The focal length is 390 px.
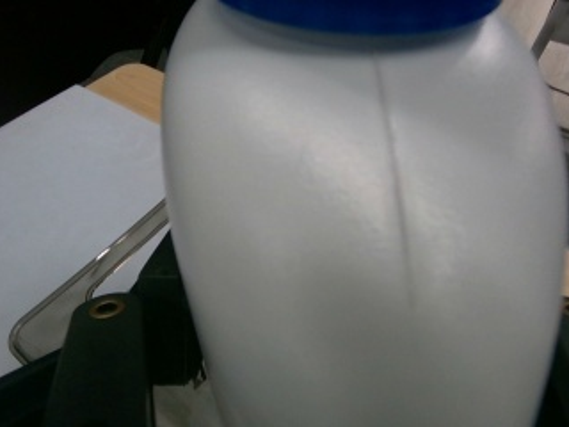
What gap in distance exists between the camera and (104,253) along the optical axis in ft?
0.938

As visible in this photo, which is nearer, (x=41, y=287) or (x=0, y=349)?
(x=0, y=349)

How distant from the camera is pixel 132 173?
34.0 cm

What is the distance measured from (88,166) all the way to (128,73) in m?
0.162

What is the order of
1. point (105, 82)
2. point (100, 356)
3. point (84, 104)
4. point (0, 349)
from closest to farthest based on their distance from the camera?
1. point (100, 356)
2. point (0, 349)
3. point (84, 104)
4. point (105, 82)

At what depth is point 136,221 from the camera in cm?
30.7

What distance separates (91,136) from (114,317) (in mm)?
350

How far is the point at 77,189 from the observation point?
1.074ft

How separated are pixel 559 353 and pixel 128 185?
32.4cm

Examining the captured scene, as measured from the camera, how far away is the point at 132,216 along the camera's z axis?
31.0 cm

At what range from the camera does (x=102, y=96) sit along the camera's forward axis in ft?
1.337

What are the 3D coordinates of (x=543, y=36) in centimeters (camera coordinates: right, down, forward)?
(85.8, -58.8, 128.0)

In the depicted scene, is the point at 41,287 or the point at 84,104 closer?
the point at 41,287

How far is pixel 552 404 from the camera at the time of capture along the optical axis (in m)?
0.061

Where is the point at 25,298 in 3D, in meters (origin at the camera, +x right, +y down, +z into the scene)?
(-0.179, 0.058, 0.264)

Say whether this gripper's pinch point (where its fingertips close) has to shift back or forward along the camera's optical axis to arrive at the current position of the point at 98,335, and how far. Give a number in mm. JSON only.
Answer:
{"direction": "back", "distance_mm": 48}

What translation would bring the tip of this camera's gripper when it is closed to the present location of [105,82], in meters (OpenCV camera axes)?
(-0.212, -0.156, 0.325)

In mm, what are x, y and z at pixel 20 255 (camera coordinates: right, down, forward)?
(-198, 31, 285)

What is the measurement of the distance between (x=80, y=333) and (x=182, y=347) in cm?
2.0

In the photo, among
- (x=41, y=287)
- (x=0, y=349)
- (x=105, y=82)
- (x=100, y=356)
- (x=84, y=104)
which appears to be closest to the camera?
(x=100, y=356)

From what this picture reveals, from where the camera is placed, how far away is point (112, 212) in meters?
0.312

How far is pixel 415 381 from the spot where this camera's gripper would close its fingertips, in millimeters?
59

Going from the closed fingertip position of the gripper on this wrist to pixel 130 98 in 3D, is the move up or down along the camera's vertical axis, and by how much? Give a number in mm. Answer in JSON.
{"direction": "up", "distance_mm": 131}

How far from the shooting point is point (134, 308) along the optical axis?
0.071 metres

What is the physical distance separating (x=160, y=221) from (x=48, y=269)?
0.086 m

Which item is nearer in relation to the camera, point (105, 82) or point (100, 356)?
point (100, 356)

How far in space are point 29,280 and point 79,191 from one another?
0.086 metres
